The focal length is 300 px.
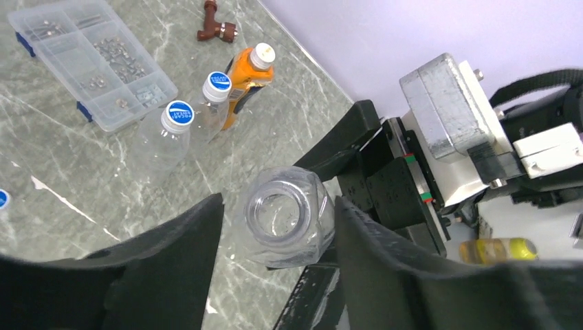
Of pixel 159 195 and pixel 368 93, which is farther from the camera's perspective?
pixel 368 93

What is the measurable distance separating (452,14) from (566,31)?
197 millimetres

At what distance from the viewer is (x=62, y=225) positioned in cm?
40.0

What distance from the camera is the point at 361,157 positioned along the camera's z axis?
0.722 ft

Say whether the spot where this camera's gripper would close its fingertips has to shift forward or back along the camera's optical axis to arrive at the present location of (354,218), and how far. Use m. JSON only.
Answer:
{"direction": "back", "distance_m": 0.042}

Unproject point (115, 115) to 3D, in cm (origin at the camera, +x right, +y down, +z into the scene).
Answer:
(-26.2, -7.7, 44.0)

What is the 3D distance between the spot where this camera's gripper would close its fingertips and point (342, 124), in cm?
7.8

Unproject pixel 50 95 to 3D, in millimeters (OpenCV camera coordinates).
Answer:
(-359, -107, 438)

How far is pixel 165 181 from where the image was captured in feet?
1.614

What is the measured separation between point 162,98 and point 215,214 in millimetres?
429

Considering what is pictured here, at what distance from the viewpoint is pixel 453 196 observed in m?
0.162

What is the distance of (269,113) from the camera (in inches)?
25.54

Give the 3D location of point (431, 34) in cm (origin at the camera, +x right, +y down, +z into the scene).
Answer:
(31.1, -29.2, 65.1)

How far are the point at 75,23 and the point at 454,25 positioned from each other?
701 mm

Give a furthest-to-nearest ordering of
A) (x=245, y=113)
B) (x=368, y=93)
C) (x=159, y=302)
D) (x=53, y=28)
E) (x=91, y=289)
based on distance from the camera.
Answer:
(x=368, y=93) > (x=245, y=113) > (x=53, y=28) > (x=159, y=302) > (x=91, y=289)

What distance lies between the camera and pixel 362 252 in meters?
0.085

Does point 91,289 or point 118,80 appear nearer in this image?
point 91,289

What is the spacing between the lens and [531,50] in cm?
58.7

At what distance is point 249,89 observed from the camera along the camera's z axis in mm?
448

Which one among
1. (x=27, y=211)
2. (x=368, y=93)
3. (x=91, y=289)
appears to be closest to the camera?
(x=91, y=289)

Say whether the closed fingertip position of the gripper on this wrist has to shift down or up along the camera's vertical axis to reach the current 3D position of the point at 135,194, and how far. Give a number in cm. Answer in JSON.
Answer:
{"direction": "down", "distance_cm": 2.5}

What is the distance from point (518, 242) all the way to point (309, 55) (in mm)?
731

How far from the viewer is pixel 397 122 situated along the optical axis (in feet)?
0.623

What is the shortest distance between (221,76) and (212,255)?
28.1 centimetres

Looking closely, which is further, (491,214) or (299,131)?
(491,214)

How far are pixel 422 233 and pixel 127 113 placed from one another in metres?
0.449

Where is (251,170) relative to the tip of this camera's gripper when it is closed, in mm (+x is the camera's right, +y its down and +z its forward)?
(-70, -10, 435)
